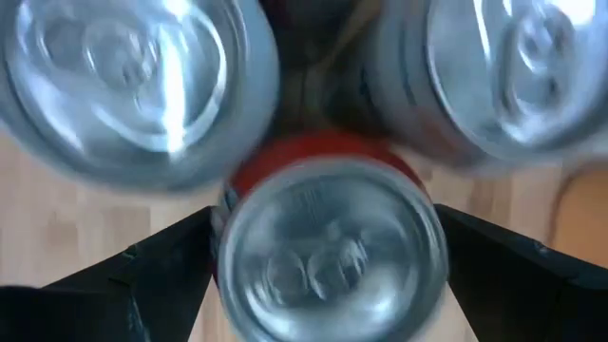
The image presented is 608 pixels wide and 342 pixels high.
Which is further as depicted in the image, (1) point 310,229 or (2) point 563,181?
(2) point 563,181

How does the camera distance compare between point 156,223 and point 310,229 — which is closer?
point 310,229

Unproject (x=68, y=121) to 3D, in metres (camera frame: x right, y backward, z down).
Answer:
(-0.048, -0.063, -0.010)

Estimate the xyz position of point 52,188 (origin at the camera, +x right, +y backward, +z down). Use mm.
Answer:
(-149, -183, 11)

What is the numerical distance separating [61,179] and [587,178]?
0.326 m

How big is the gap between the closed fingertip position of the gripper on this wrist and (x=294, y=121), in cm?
8.9

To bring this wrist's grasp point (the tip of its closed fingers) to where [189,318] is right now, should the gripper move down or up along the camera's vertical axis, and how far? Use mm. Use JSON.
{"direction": "down", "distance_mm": 22}

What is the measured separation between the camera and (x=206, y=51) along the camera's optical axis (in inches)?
2.54

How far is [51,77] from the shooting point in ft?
0.202

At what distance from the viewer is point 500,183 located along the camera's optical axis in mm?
201

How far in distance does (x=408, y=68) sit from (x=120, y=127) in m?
0.065

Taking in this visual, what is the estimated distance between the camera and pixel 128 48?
62mm

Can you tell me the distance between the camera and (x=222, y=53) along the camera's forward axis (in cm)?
6.6

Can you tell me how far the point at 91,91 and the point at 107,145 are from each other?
0.011m

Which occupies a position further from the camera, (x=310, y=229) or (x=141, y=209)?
(x=141, y=209)

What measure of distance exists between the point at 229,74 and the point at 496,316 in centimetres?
8.6

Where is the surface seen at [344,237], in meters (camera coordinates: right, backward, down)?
(0.010, -0.071, 0.015)

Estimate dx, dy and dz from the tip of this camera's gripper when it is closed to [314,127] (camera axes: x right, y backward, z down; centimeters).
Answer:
(-0.3, -7.6, -4.3)

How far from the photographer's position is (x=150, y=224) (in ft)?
0.624

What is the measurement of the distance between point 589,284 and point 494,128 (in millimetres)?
35

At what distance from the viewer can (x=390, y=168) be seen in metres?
0.069

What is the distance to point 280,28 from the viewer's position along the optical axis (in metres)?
0.176

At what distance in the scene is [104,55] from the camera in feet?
0.202

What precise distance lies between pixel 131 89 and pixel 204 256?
0.050m

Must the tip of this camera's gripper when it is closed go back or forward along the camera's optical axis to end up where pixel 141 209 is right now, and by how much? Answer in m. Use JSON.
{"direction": "forward", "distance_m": 0.079}
